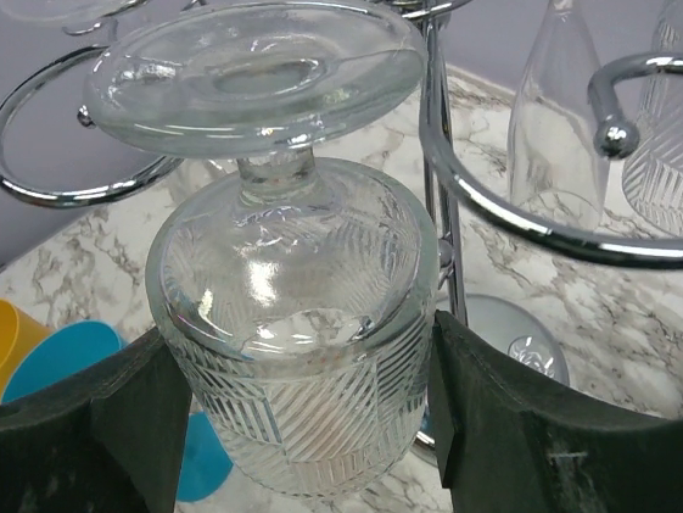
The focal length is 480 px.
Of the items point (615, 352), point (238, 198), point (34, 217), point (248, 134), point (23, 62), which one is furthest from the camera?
point (34, 217)

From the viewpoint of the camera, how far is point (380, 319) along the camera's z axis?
9.4 cm

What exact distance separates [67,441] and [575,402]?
0.080m

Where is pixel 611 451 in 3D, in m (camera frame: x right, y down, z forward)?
(0.030, 0.021, 0.052)

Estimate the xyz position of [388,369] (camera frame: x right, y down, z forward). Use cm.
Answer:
(1.0, 2.4, 10.0)

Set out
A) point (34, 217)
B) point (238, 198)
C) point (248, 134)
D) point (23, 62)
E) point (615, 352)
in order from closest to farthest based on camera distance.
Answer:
point (248, 134) → point (238, 198) → point (615, 352) → point (23, 62) → point (34, 217)

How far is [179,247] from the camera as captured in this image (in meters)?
0.103

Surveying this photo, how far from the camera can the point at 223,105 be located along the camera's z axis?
0.079m

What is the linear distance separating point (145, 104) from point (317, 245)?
39 mm

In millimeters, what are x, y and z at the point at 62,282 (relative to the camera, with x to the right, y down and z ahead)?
(-348, 32, 589)

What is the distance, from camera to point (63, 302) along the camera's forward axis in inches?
22.34

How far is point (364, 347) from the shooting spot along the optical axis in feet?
0.305

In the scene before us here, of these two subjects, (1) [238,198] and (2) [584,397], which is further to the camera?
(1) [238,198]

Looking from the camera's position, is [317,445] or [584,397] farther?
[317,445]

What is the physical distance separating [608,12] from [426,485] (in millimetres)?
444

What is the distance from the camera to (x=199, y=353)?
3.80 inches

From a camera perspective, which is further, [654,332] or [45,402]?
[654,332]

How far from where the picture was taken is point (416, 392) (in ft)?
0.402

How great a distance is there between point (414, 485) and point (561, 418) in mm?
324

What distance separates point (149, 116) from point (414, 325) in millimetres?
64

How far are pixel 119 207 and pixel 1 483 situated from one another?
65.2cm

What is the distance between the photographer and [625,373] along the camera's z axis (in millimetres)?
363

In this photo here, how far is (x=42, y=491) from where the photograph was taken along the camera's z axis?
6.7 centimetres
